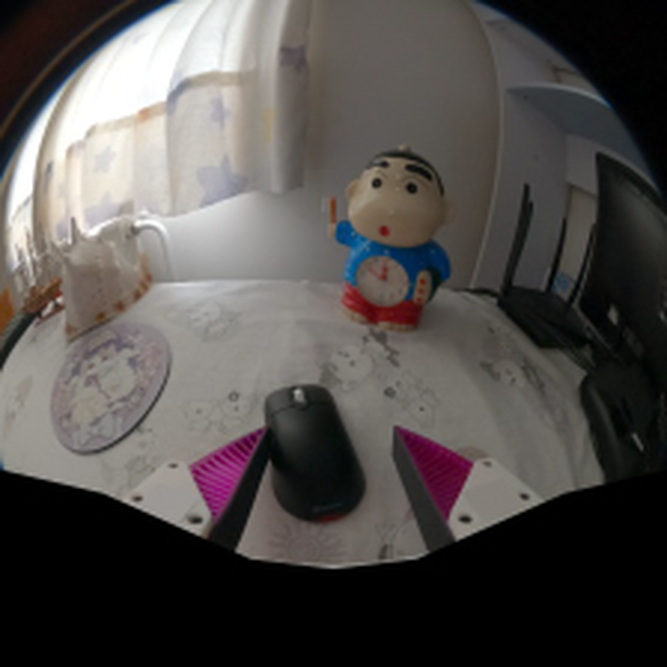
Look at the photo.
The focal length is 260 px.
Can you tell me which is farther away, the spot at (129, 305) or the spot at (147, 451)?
the spot at (129, 305)
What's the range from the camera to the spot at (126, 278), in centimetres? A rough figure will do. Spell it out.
thirty-four centimetres
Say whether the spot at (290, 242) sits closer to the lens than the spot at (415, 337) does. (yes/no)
no
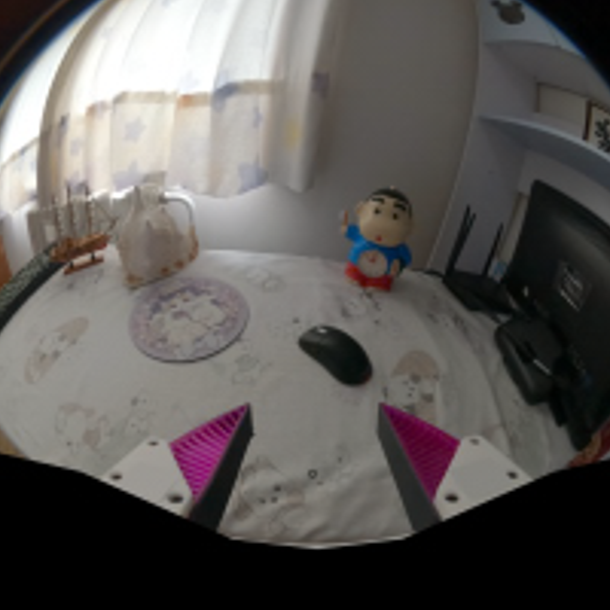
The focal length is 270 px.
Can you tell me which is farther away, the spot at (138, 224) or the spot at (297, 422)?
the spot at (138, 224)
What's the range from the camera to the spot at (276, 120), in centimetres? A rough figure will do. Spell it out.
sixty-three centimetres
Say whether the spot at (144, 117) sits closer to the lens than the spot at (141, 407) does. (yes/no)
no
